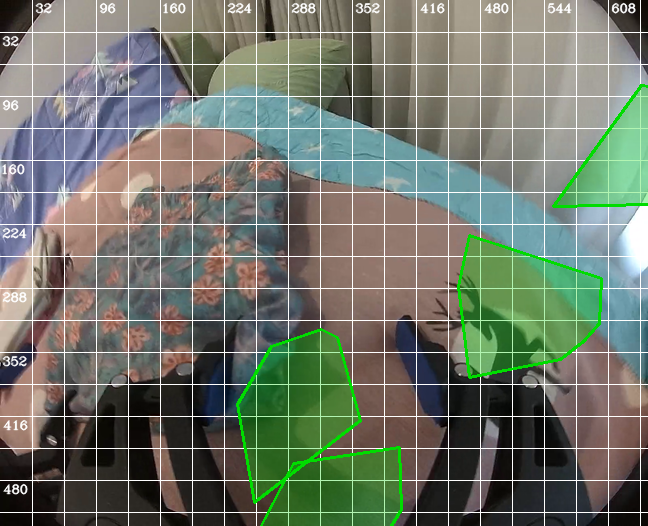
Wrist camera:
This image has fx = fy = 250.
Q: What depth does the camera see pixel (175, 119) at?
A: Approx. 0.408 m.
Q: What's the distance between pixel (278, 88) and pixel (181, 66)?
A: Approx. 0.592 m.
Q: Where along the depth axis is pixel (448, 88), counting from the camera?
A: Approx. 0.445 m.
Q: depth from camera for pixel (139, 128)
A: Approx. 0.542 m.
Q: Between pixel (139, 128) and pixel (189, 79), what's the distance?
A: Approx. 0.294 m.
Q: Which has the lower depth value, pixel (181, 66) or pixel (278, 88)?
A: Pixel (278, 88).
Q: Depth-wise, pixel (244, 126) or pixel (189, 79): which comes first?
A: Pixel (244, 126).
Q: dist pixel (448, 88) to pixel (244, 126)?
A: Approx. 0.480 m.
